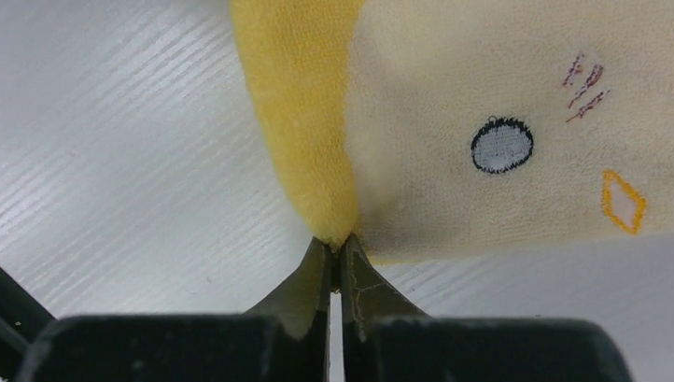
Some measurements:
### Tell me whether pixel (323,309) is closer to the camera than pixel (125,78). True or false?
true

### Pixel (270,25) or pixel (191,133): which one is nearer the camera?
pixel (270,25)

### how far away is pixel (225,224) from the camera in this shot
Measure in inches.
6.2

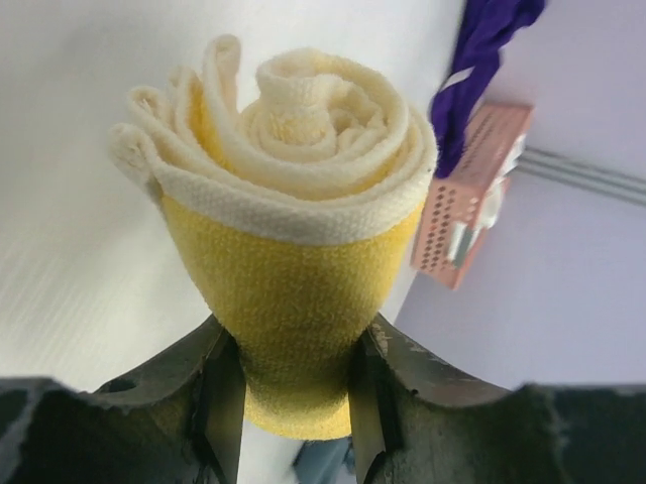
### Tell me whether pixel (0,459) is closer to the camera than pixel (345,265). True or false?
true

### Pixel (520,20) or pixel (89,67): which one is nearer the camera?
pixel (89,67)

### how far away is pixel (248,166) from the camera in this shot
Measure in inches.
3.2

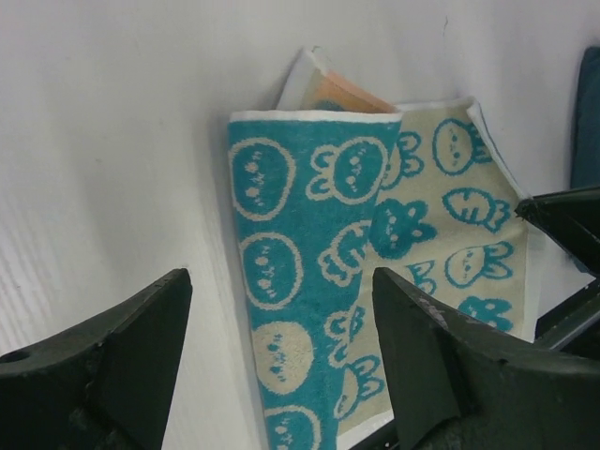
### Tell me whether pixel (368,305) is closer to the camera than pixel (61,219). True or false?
false

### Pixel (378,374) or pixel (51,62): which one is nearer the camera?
pixel (51,62)

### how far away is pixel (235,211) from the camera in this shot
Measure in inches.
10.1

